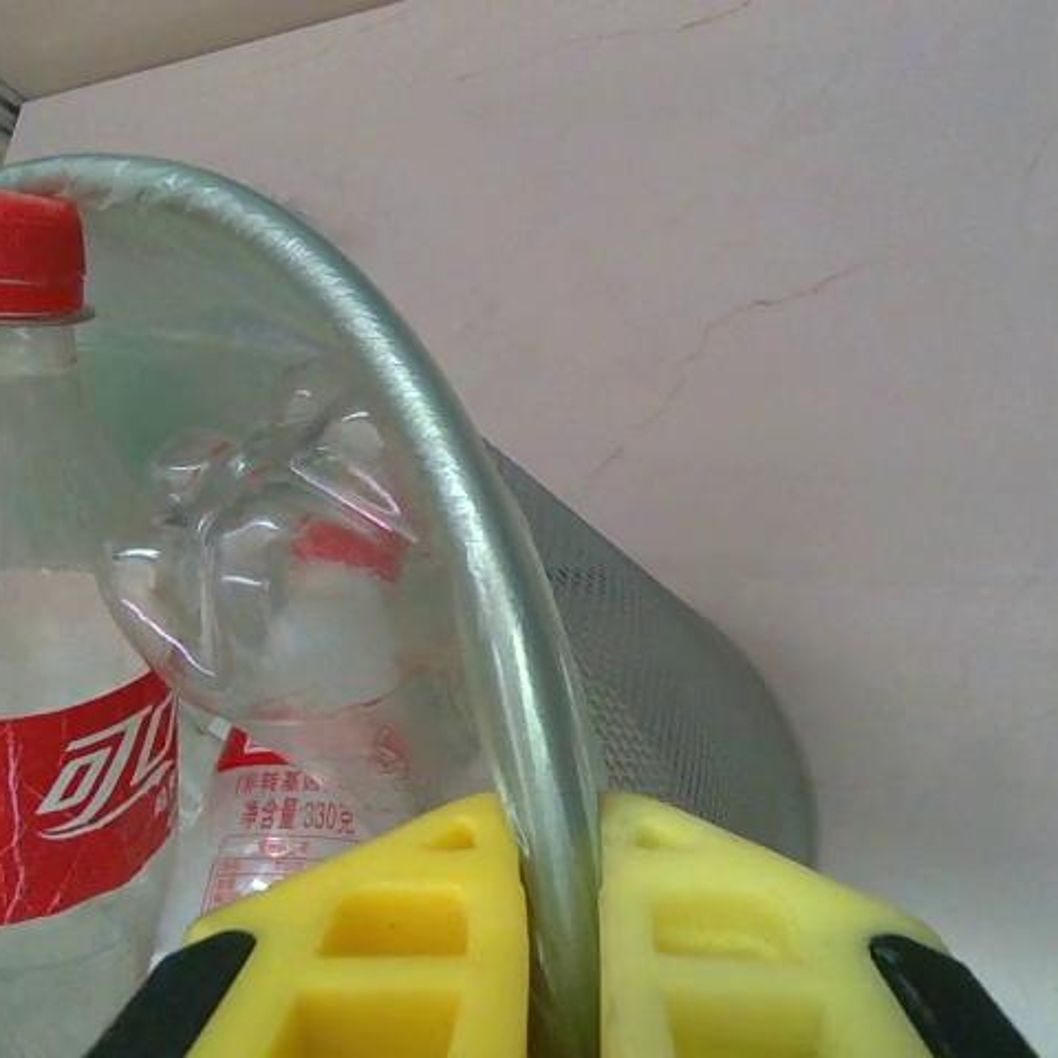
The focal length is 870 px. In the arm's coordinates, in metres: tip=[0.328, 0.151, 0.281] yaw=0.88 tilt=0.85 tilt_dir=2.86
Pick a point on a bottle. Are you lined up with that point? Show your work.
Bottle: at (12, 732)
Where the gripper would land if it went straight down: (847, 806)
Offset right in the image ≈ -0.107 m
Offset up in the image ≈ 0.014 m
Image right, in the arm's axes = (cos(yaw), sin(yaw)) = (cos(0.88), sin(0.88)) = (0.637, 0.771)
Image up, in the arm's axes = (-sin(yaw), cos(yaw)) = (-0.771, 0.637)
Move = offset right × image right + offset up × image up = -0.107 × (0.637, 0.771) + 0.014 × (-0.771, 0.637) = (-0.079, -0.074) m
Goal = tip + move = (0.328, 0.151) + (-0.079, -0.074) = (0.249, 0.077) m
Distance to move = √((-0.079)² + (-0.074)²) = 0.108 m
Lined up (within 0.02 m)? 0.108 ≥ 0.02, so no
